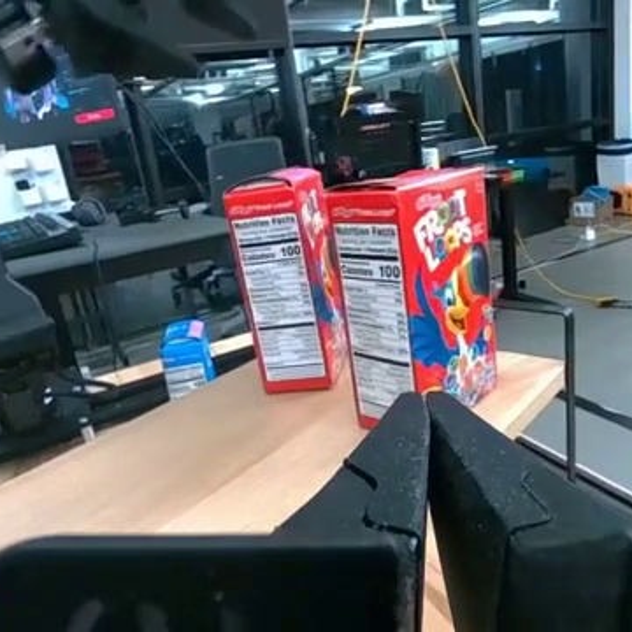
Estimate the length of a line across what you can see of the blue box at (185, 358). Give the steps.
Real span ≈ 4.7 cm
Edges: (162, 363), (210, 354)
Apparent span = √((210 - 162)² + (363 - 354)²) = 49 px
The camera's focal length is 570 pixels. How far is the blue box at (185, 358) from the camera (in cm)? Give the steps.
Distance from the camera = focal length × real span / apparent span = 570 × 4.7 / 49 = 54.7 cm
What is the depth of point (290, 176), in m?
0.321
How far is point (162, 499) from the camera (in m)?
0.266
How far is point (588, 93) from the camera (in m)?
5.164
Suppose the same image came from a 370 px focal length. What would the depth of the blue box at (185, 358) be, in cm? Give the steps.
Distance from the camera = focal length × real span / apparent span = 370 × 4.7 / 49 = 35.5 cm
